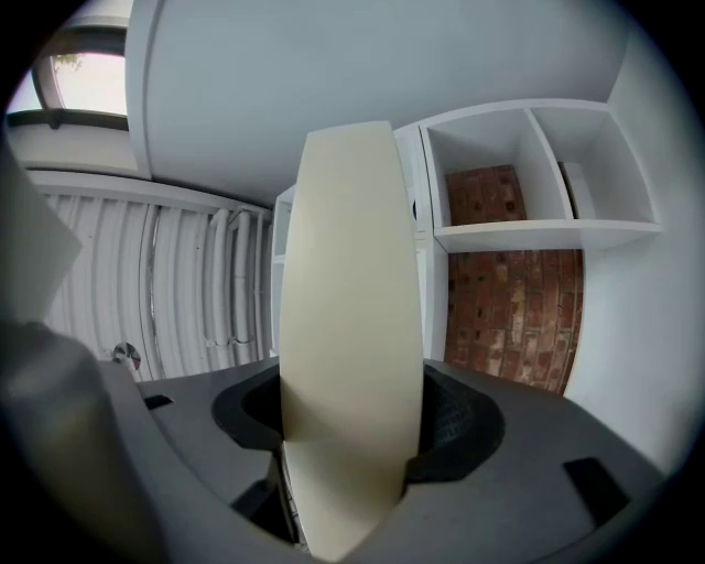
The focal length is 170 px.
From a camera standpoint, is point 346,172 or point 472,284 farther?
point 472,284

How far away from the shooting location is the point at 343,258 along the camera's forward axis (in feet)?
0.246

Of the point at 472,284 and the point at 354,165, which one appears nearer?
the point at 354,165

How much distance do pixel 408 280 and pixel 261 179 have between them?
1381 mm

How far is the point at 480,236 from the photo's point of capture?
0.905 feet

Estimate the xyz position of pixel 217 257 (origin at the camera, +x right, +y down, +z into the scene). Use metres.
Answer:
(-0.966, -0.144, 0.978)

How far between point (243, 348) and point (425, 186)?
4.896 ft

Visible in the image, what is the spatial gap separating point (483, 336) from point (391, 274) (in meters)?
0.622

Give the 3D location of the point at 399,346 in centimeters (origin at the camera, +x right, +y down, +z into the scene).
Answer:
(1.8, 2.8, 6.3)

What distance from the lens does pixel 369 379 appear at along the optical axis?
0.200 feet

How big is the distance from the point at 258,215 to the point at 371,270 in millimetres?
1488

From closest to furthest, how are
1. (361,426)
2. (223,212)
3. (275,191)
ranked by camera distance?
1. (361,426)
2. (223,212)
3. (275,191)

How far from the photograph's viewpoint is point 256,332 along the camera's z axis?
1241mm

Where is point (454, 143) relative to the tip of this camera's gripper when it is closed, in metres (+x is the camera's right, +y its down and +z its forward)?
(0.269, -0.405, 0.221)

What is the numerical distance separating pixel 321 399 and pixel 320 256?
6.3cm

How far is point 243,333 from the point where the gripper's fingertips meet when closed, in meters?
1.374

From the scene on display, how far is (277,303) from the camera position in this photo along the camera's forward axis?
2.334 ft

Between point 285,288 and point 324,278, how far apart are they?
0.062ft

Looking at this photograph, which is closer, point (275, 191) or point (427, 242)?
point (427, 242)

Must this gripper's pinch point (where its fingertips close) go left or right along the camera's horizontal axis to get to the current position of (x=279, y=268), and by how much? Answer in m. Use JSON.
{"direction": "left", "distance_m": 0.337}

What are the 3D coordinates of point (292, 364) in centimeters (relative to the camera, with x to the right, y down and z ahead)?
(-2.7, 3.7, 6.5)

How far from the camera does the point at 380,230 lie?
7.7 cm

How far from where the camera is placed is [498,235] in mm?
259

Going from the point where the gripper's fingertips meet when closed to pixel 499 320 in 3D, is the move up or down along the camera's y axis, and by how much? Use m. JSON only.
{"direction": "down", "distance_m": 0.089}

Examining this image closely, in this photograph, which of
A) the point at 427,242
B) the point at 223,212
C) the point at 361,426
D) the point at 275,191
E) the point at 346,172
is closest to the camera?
the point at 361,426

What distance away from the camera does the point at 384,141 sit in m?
0.092

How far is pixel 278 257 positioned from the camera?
67.2 cm
